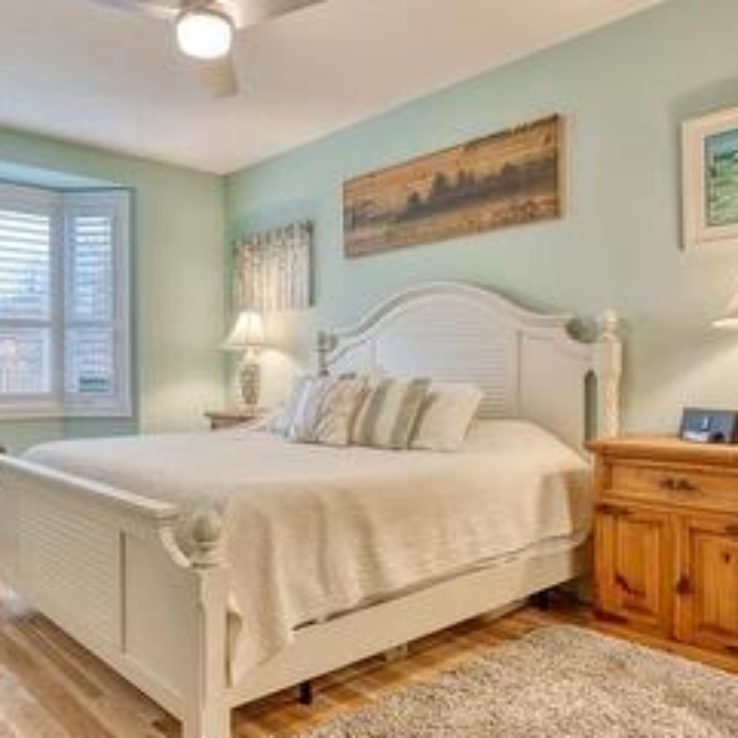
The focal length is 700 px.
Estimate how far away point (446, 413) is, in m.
2.994
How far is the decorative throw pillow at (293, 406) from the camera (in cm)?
353.7
